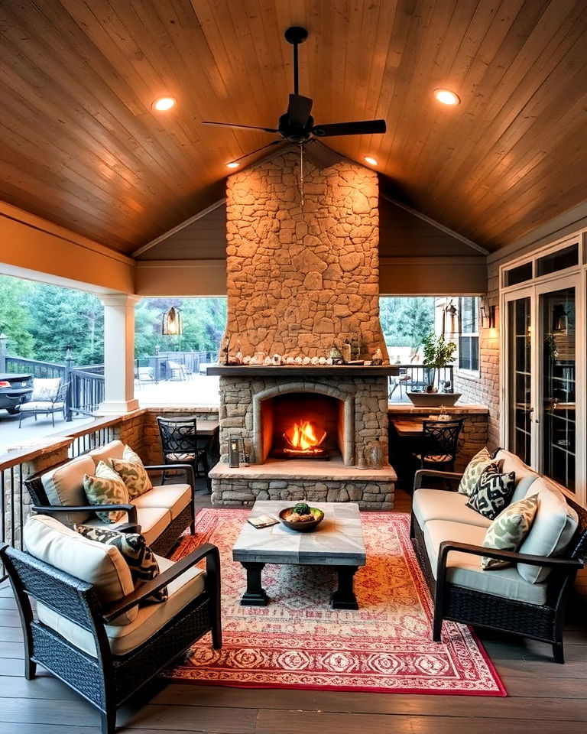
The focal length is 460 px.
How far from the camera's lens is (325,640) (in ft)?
9.46

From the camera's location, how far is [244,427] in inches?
224

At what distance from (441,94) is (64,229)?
3.94 m

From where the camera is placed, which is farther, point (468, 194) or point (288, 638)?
point (468, 194)

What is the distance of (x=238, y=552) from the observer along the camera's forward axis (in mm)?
3201

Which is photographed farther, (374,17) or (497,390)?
(497,390)

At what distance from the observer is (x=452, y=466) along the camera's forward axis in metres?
5.84

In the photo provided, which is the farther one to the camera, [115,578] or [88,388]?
[88,388]

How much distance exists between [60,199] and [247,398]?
2.87 m

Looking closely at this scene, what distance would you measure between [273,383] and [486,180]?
3.17m

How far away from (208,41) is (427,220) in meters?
4.19

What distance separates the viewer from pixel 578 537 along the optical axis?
2645 millimetres

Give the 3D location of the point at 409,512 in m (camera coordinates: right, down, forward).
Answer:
(1.31, 1.64, 5.23)

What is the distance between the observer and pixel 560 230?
4.56 meters

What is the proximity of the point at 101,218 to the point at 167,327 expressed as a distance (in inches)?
69.8

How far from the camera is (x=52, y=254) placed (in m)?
4.79

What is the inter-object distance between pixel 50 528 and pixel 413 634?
7.47ft

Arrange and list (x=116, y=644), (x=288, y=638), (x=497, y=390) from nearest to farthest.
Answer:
(x=116, y=644)
(x=288, y=638)
(x=497, y=390)

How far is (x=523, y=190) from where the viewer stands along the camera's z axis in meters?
4.47

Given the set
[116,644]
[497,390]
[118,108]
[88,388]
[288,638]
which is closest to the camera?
[116,644]

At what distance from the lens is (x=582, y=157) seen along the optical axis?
3.52m

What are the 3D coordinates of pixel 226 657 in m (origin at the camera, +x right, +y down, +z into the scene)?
(-0.39, 1.70, 2.71)

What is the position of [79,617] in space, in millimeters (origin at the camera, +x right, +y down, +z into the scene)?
(-1015, 1185, 2197)
